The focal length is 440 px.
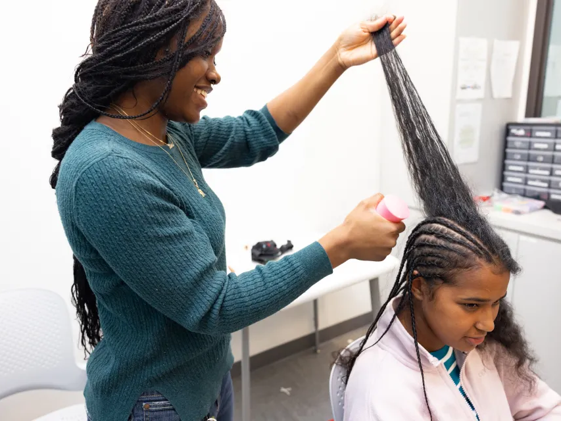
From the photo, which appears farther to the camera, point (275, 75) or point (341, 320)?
point (341, 320)

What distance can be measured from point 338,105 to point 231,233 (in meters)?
0.88

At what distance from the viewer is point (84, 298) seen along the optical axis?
100cm

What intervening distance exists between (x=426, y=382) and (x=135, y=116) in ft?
2.65

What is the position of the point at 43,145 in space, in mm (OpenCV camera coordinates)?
(-869, -240, 1631)

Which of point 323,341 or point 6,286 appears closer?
point 6,286

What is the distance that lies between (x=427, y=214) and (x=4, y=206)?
57.1 inches

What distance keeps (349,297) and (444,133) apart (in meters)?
1.09

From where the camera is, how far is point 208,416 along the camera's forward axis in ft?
3.10

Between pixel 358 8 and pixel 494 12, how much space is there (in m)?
0.68

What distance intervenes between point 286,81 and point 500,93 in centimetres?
117

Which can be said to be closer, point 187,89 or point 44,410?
point 187,89

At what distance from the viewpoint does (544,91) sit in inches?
96.8

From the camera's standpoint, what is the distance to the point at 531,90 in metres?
2.47

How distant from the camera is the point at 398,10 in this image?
234 centimetres

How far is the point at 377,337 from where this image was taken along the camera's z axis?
1018 mm

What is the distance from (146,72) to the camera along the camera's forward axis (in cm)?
74

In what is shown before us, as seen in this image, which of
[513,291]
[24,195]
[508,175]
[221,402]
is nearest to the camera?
[221,402]

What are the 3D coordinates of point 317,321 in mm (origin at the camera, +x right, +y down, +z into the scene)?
(209, 630, 2501)

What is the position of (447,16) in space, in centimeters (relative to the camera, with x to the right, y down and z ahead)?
(80, -93, 210)

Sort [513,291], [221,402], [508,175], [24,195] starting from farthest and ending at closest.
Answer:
[508,175]
[513,291]
[24,195]
[221,402]

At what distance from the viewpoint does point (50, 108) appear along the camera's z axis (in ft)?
5.32

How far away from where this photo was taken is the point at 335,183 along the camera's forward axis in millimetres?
2414
